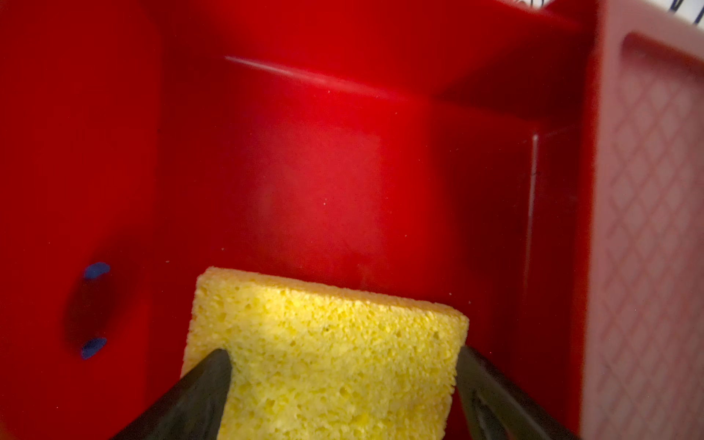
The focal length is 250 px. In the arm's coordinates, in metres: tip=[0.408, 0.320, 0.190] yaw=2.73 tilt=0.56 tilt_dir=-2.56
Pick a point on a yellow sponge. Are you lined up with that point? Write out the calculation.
Yellow sponge: pixel (345, 359)
Going straight down, the gripper lands at: (346, 358)
Error right in the image ≈ 0.000 m
Error up in the image ≈ -0.001 m
Image right, in the arm's axes = (cos(yaw), sin(yaw)) = (cos(2.73), sin(2.73)) = (-0.916, 0.400)
Image up, in the arm's axes = (-sin(yaw), cos(yaw)) = (-0.400, -0.916)
Move = error right × image right + error up × image up = 0.000 × (-0.916, 0.400) + (-0.001) × (-0.400, -0.916) = (0.000, 0.001) m
Goal = tip + move = (0.408, 0.320) + (0.000, 0.001) = (0.408, 0.321) m
Distance to move = √(0.000² + 0.001²) = 0.001 m
Lined up (within 0.02 m)? 0.001 < 0.02, so yes
